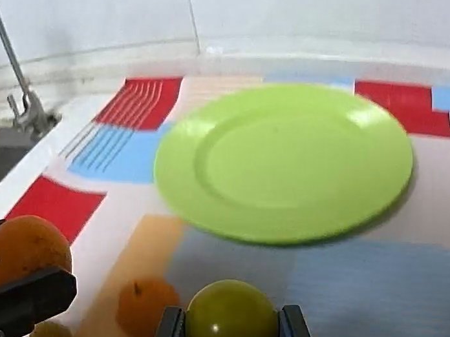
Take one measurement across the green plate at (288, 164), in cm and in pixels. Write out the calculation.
Actual size ~ 21.3 cm
Opposite edges: (154, 164), (412, 164)
Apparent size = 412 - 154 = 258 px
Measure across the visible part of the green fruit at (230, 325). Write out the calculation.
Actual size ~ 2.6 cm
Opposite edges: (185, 325), (277, 325)
Apparent size = 277 - 185 = 92 px
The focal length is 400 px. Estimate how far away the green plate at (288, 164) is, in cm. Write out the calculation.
Depth = focal length * actual size / apparent size = 400 * 21.3 / 258 = 33.0 cm
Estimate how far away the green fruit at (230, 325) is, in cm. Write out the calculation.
Depth = focal length * actual size / apparent size = 400 * 2.6 / 92 = 11.3 cm
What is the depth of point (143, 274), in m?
0.274
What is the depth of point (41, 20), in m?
0.484
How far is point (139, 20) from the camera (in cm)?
45.1
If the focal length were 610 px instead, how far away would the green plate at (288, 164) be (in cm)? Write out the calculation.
Depth = focal length * actual size / apparent size = 610 * 21.3 / 258 = 50.4 cm
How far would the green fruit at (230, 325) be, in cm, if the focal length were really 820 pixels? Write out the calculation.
Depth = focal length * actual size / apparent size = 820 * 2.6 / 92 = 23.2 cm
